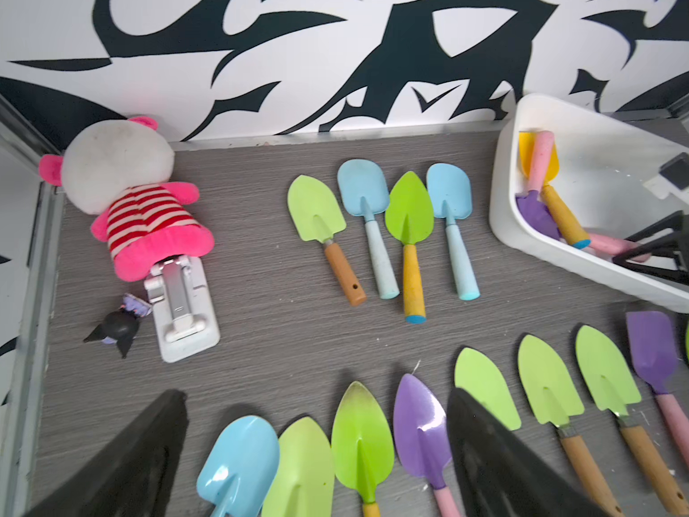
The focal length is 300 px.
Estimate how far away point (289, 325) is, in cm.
38.0
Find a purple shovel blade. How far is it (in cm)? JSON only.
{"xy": [424, 451], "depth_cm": 34.4}
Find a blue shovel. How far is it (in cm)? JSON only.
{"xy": [448, 182], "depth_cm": 46.7}
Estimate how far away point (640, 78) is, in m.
0.545
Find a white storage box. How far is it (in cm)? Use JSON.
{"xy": [611, 156], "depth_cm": 52.1}
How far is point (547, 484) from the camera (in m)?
0.060
